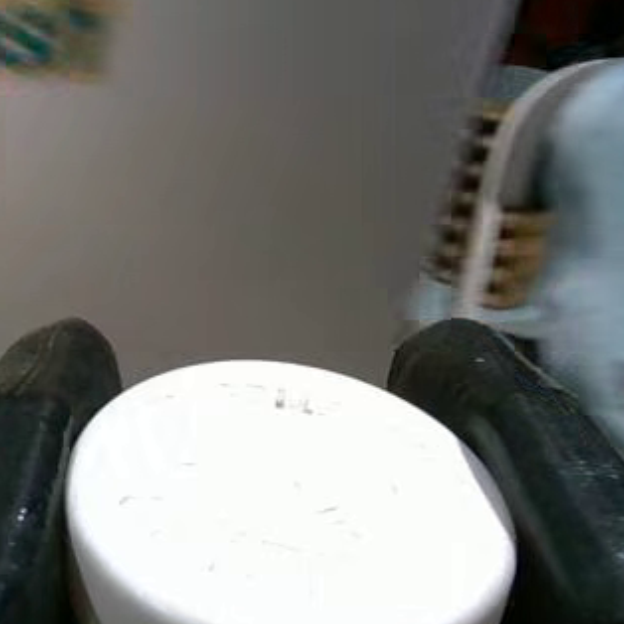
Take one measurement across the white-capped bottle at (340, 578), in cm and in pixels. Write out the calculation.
True size ≈ 3.3 cm
Edge pixels: (78, 578), (513, 578)
Size in the image = 513 − 78 = 435 px
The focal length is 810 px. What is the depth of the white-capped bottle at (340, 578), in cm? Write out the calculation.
Depth = focal length × true size / size in the image = 810 × 3.3 / 435 = 6.1 cm
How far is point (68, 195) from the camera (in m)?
0.352
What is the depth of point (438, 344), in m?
0.091
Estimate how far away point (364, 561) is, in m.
0.060
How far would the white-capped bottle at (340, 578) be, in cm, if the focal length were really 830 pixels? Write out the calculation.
Depth = focal length × true size / size in the image = 830 × 3.3 / 435 = 6.3 cm
